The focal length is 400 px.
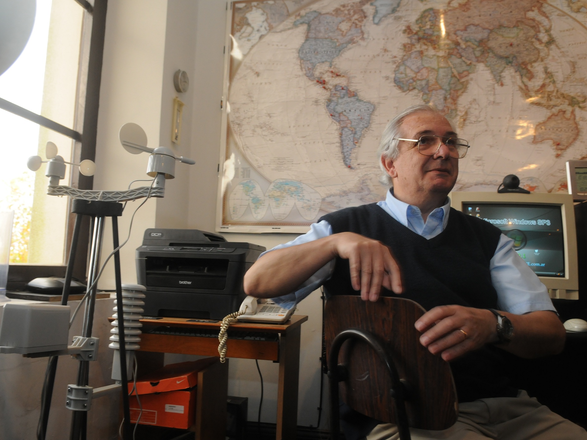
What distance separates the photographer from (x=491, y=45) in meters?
2.28

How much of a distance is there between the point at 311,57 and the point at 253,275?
1.85 m

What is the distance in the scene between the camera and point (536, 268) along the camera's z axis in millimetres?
1749

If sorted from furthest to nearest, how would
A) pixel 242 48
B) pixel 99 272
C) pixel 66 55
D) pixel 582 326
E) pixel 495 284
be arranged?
pixel 242 48, pixel 66 55, pixel 582 326, pixel 495 284, pixel 99 272

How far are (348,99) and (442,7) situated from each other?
77cm

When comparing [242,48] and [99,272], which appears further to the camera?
[242,48]

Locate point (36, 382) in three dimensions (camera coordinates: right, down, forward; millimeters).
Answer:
(-937, 595, 1444)

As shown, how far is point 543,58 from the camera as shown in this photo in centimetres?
223

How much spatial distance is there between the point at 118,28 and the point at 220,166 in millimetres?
966

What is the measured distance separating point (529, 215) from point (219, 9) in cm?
223

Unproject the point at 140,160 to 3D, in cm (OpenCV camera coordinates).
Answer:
(-83, -32, 215)

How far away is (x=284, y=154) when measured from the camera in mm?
2421

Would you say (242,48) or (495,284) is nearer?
(495,284)

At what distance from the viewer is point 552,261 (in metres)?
1.74

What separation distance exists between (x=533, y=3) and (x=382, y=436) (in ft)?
8.21

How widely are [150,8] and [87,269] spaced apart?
1.50m

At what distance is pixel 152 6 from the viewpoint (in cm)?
225

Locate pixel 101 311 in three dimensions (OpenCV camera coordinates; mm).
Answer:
(-892, 426, 1839)

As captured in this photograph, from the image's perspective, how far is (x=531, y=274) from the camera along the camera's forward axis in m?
1.21

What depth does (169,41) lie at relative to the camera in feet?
7.43

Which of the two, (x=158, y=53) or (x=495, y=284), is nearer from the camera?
(x=495, y=284)

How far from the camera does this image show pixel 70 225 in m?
2.05

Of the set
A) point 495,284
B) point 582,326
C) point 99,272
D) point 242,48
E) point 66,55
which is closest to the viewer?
point 99,272
